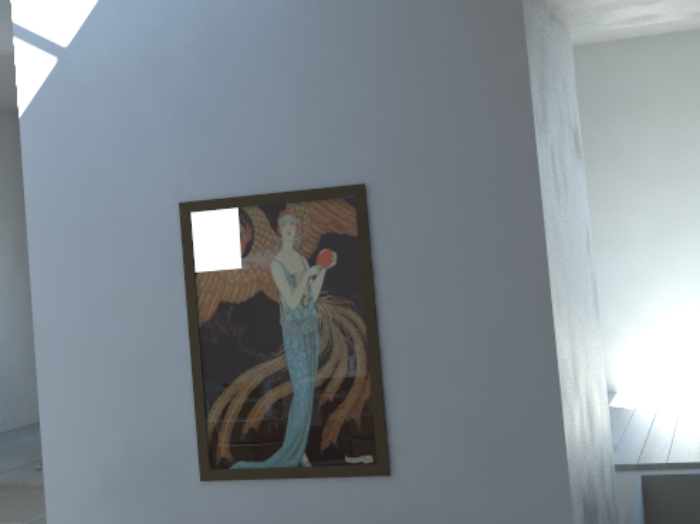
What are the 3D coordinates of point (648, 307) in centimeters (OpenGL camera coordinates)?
(247, -37, -1058)

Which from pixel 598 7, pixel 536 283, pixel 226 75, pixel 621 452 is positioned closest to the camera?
pixel 536 283

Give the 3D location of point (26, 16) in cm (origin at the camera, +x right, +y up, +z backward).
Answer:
(-130, 98, -495)

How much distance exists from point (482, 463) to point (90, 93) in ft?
6.72

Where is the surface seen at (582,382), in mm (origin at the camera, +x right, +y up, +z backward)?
(912, -469, -5017)

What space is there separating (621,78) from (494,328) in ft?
21.8

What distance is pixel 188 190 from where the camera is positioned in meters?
4.77

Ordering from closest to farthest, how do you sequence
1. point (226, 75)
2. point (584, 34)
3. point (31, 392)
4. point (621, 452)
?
1. point (226, 75)
2. point (621, 452)
3. point (584, 34)
4. point (31, 392)

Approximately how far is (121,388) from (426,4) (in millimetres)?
1862

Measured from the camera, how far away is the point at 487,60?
443 cm

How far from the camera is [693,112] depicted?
34.2ft

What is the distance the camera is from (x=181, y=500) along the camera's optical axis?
189 inches

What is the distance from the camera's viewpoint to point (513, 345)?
4.43 metres

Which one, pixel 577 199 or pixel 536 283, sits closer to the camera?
pixel 536 283

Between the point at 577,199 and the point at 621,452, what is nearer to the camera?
the point at 577,199

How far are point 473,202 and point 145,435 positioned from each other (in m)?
1.55

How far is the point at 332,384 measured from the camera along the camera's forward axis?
4624 mm

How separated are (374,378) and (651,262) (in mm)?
6478

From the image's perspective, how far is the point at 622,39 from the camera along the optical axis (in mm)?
10568

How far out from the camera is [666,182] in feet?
34.5

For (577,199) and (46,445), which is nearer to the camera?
(46,445)

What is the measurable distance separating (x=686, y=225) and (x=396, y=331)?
6498mm

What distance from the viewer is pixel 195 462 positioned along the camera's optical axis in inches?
189
